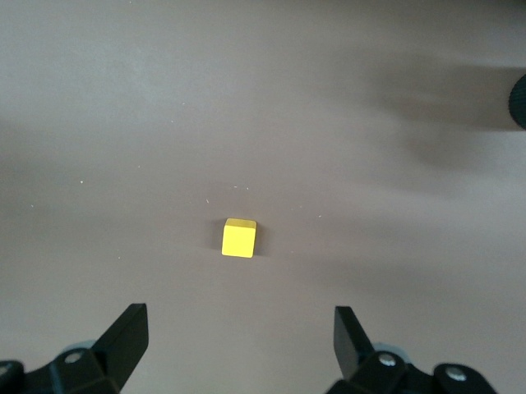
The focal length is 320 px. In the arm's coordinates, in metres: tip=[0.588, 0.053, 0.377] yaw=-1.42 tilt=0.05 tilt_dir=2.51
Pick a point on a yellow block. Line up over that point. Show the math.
Yellow block: pixel (240, 230)
Going straight down, the gripper lands at: (265, 198)
Error right in the image ~ -0.038 m
Error up in the image ~ -0.042 m
Image right, in the arm's axes = (cos(yaw), sin(yaw)) = (cos(-1.42), sin(-1.42)) = (0.150, -0.989)
Image up, in the arm's axes = (-sin(yaw), cos(yaw)) = (0.989, 0.150)
Move = error right * image right + error up * image up = -0.038 * (0.150, -0.989) + (-0.042) * (0.989, 0.150) = (-0.047, 0.031) m
Target = tip + move = (0.588, 0.053) + (-0.047, 0.031) = (0.541, 0.084) m
Distance to move = sqrt((-0.047)**2 + 0.031**2) = 0.056 m
Lined up already (within 0.02 m)? 0.056 >= 0.02, so no
